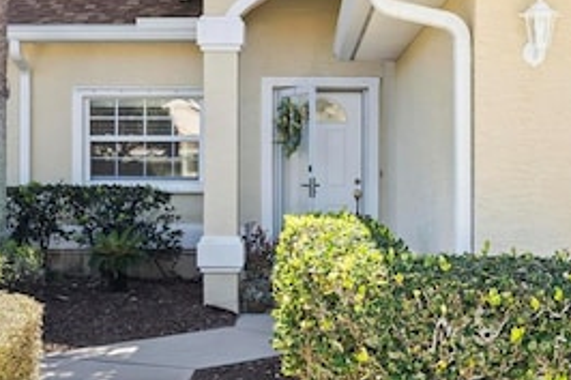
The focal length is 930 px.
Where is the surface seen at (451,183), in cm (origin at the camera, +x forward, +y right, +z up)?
(613, 111, 4)

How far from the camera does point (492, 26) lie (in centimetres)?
548

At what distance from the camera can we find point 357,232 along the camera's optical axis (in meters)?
6.15

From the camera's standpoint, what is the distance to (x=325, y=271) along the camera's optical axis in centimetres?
519

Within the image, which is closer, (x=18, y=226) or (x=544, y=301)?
(x=544, y=301)

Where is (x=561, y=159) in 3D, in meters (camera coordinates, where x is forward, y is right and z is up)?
(5.53, 1.67, 0.18)

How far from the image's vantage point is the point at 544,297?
14.3 ft

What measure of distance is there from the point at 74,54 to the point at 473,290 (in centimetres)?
1000

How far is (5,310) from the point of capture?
180 inches

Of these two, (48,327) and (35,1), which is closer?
(48,327)

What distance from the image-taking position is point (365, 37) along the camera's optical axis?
9.12 meters

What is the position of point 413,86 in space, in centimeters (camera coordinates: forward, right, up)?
(891, 124, 100)

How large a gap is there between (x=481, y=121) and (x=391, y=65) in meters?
6.08

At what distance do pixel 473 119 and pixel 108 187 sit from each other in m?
7.83

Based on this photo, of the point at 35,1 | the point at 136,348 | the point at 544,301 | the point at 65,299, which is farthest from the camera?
the point at 35,1

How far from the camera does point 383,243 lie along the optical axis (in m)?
5.90

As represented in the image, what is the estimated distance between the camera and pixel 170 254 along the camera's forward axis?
12.6m

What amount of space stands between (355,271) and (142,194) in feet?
26.4

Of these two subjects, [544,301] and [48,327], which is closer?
[544,301]

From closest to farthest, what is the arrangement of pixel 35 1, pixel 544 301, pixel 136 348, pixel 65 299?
1. pixel 544 301
2. pixel 136 348
3. pixel 65 299
4. pixel 35 1

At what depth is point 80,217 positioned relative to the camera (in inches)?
492

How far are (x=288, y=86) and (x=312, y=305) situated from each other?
743cm

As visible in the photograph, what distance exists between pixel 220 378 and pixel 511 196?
126 inches
